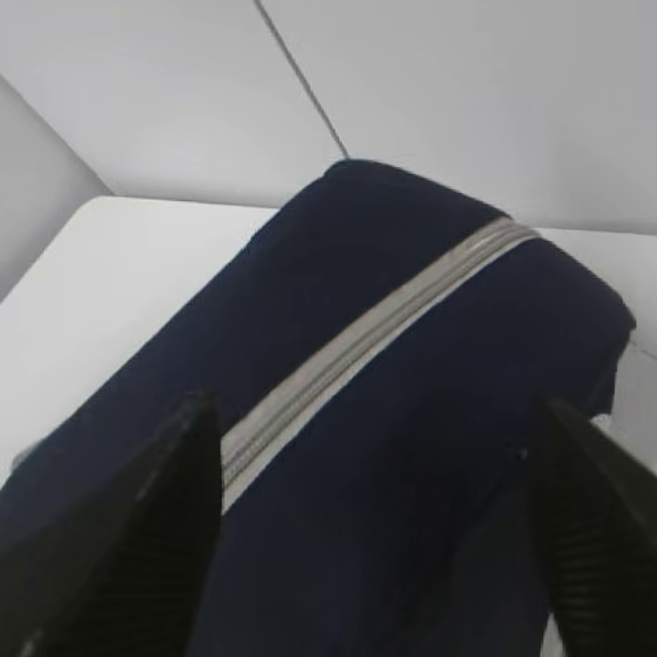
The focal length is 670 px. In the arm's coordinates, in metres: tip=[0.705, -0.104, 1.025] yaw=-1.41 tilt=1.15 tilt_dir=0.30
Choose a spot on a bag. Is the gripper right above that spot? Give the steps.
Bag: pixel (388, 452)
Where the gripper would land: (442, 556)
Offset right in the picture ~ -0.009 m
Offset up in the picture ~ 0.024 m
Picture right, in the arm's axes = (cos(yaw), sin(yaw)) = (cos(-1.41), sin(-1.41)) = (0.160, -0.987)
Picture up, in the arm's axes = (-sin(yaw), cos(yaw)) = (0.987, 0.160)
Move = offset right * picture right + offset up * picture up = -0.009 * (0.160, -0.987) + 0.024 * (0.987, 0.160) = (0.022, 0.013) m
New position = tip + move = (0.705, -0.104) + (0.022, 0.013) = (0.727, -0.091) m
Distance to move = sqrt(0.022**2 + 0.013**2) = 0.026 m
Lined up (within 0.02 m)? 0.026 >= 0.02, so no
